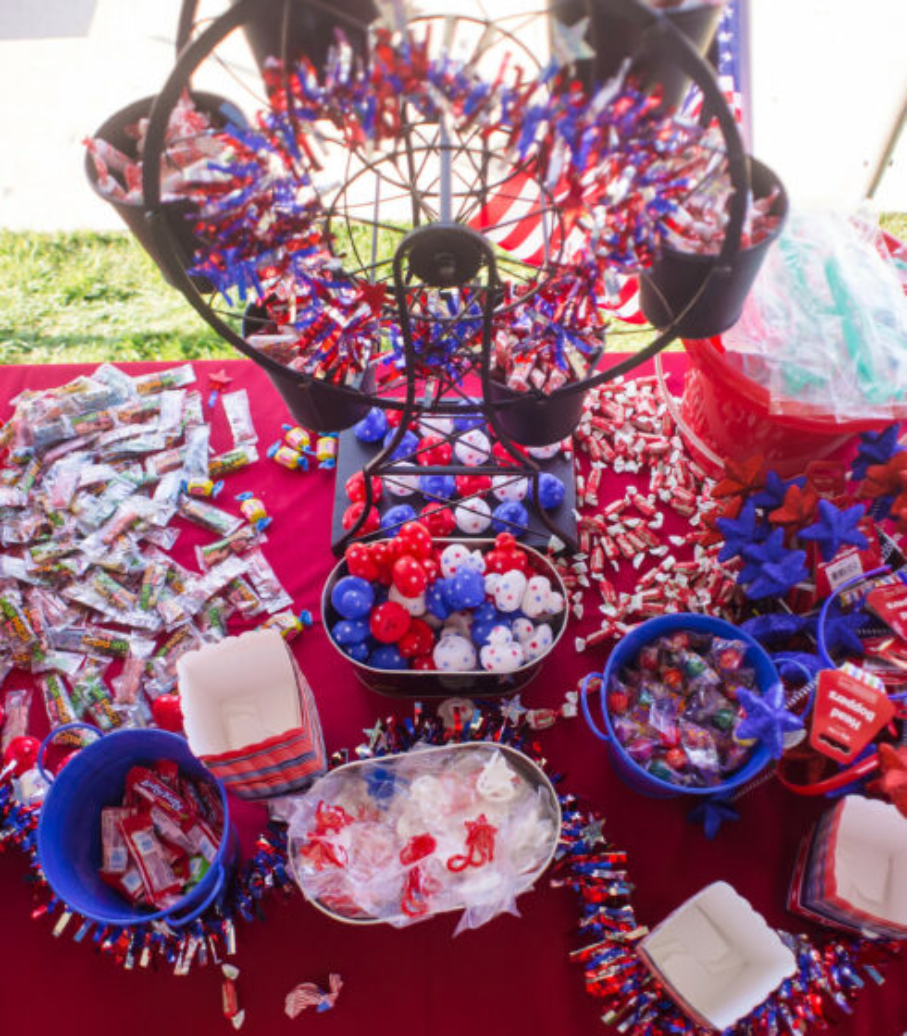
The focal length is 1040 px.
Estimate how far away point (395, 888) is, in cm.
77.1
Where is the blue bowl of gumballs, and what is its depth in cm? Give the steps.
Pixel: (445, 613)
Edges: (323, 609), (565, 618)
Size in the image = √((565 − 323)² + (618 − 609)²) = 242 px
True size ≈ 21.1 cm
Depth = focal length × true size / size in the image = 1040 × 21.1 / 242 = 90.7 cm
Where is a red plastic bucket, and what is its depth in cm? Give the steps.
Pixel: (752, 420)
Edges: (683, 391), (843, 456)
Size in the image = √((843 − 683)² + (456 − 391)²) = 173 px
True size ≈ 16.6 cm
Depth = focal length × true size / size in the image = 1040 × 16.6 / 173 = 99.8 cm
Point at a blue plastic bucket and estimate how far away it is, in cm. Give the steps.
Pixel: (84, 826)
Edges: (84, 724), (147, 922)
Size in the image = √((147 − 84)² + (922 − 724)²) = 208 px
True size ≈ 15.9 cm
Depth = focal length × true size / size in the image = 1040 × 15.9 / 208 = 79.5 cm
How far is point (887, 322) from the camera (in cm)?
95.8
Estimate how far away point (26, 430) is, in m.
1.116
